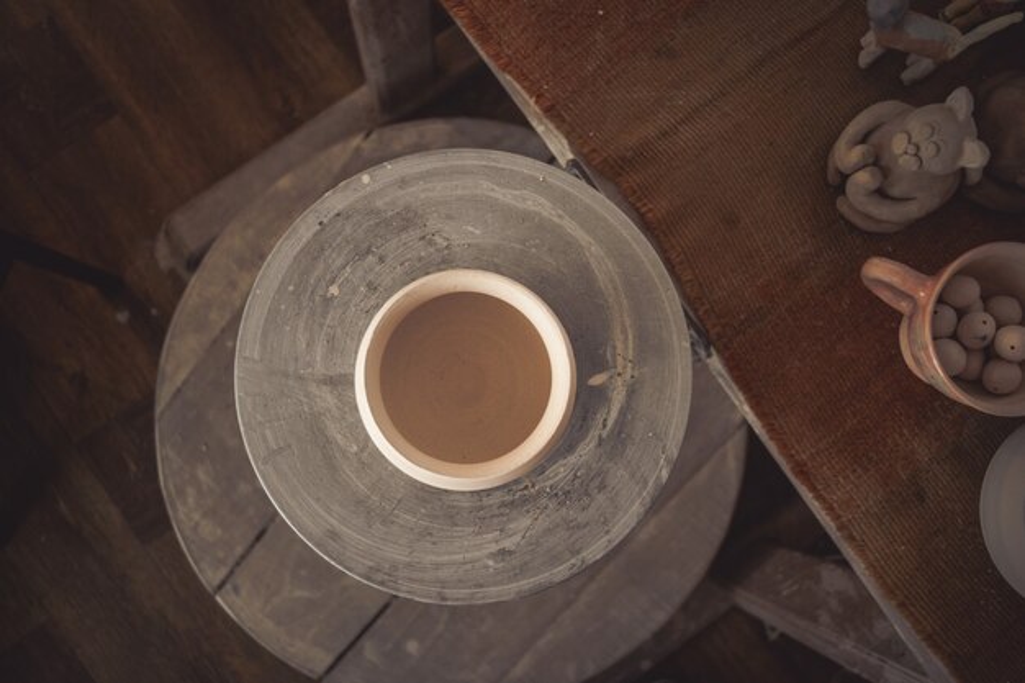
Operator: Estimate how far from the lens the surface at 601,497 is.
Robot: Measured from the camera, the surface at 601,497 is 75.8 cm away.
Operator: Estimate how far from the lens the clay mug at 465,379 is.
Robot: Measured from the camera, the clay mug at 465,379 is 72.8 cm away.
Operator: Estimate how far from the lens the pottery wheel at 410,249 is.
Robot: Measured from the camera, the pottery wheel at 410,249 is 77.0 cm away.
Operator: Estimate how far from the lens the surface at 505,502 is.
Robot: Measured from the camera, the surface at 505,502 is 75.6 cm away.
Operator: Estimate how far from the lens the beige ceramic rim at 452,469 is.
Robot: Measured from the camera, the beige ceramic rim at 452,469 is 69.5 cm away.
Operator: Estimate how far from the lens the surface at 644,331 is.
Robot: Measured from the camera, the surface at 644,331 is 75.8 cm away.
